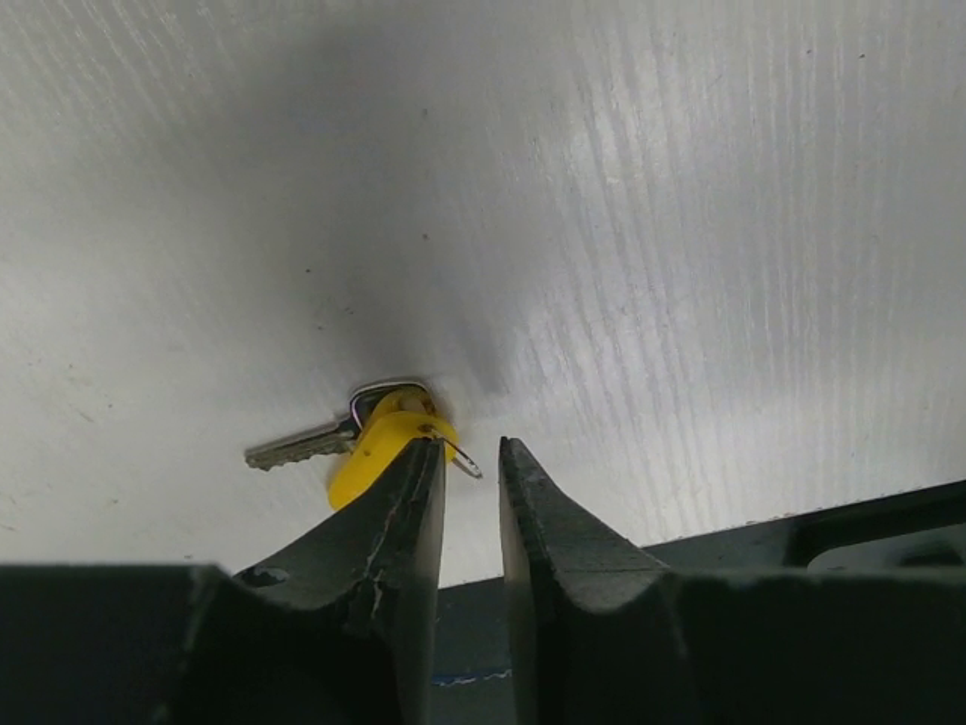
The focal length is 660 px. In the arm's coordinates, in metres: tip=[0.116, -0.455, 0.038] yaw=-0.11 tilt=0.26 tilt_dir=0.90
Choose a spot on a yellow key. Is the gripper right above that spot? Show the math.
Yellow key: at (403, 422)
Spot straight below the gripper: (464, 419)
Gap right in the image: about -0.015 m
Gap up in the image: about 0.004 m
Image right, in the arm's axes = (cos(yaw), sin(yaw)) = (cos(-0.11), sin(-0.11)) = (0.994, -0.110)
Image up, in the arm's axes = (-sin(yaw), cos(yaw)) = (0.110, 0.994)
Move = gap right * image right + gap up * image up = -0.015 * (0.994, -0.110) + 0.004 * (0.110, 0.994) = (-0.014, 0.006) m
Target = tip + move = (0.116, -0.455) + (-0.014, 0.006) = (0.102, -0.449) m
Distance to move = sqrt((-0.014)^2 + 0.006^2) = 0.015 m
Lined up (within 0.02 m)? 0.015 < 0.02, so yes
